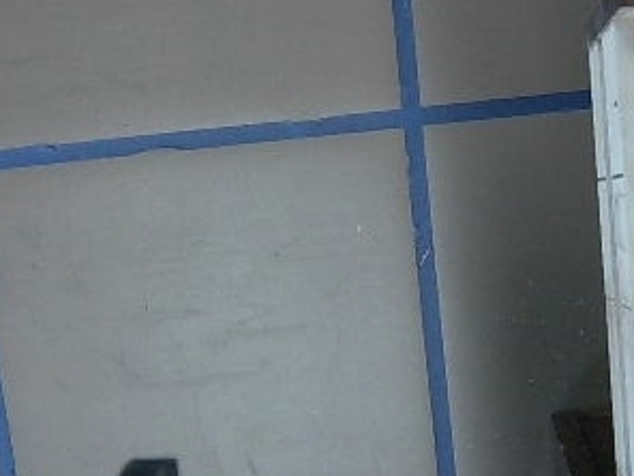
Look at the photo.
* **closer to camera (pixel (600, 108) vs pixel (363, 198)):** pixel (600, 108)
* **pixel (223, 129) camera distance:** 20.8 in
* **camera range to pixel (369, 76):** 20.3 in
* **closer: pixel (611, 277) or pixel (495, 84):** pixel (611, 277)
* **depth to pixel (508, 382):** 20.9 in
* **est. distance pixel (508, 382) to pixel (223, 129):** 7.9 in
